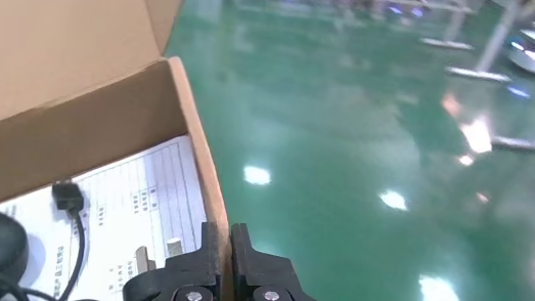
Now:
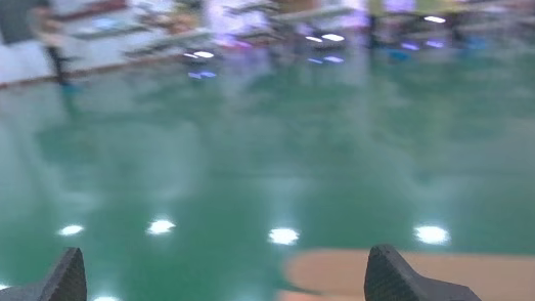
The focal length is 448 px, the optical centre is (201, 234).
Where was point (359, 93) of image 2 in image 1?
[213, 31]
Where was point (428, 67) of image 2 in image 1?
[274, 16]
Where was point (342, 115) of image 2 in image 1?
[189, 51]
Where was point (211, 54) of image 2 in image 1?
out of view
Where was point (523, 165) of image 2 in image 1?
[334, 132]
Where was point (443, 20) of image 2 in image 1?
out of view
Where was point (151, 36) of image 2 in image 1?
out of view
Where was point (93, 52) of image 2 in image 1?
out of view
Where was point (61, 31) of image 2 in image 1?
out of view
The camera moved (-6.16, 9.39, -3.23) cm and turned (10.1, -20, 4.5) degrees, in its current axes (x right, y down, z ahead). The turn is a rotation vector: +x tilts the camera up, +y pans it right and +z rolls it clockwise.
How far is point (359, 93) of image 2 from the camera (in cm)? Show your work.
Same point in image 1: (213, 31)
Lens distortion: small
Without the rotation = (213, 31) rotated by (-10.1, 20, -4.5) degrees = (358, 104)
Disparity in y = 104 − 93 = 11 px
Pixels from centre = 104 − 234 = -130 px
Depth = (focal length × move down − pixels from centre × move ahead) ÷ disparity = (448 × 9.39 − (-130) × (-3.23)) ÷ 11 = (4206.72 − 419.9) ÷ 11 = 3786.82 ÷ 11 = 344.3 cm
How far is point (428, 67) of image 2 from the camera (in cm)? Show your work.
Same point in image 1: (274, 16)
Lens distortion: small
Without the rotation = (274, 16) rotated by (-10.1, 20, -4.5) degrees = (423, 77)
Disparity in y = 77 − 67 = 10 px
Pixels from centre = 77 − 234 = -157 px
Depth = (focal length × move down − pixels from centre × move ahead) ÷ disparity = (448 × 9.39 − (-157) × (-3.23)) ÷ 10 = (4206.72 − 507.11) ÷ 10 = 3699.61 ÷ 10 = 370.0 cm
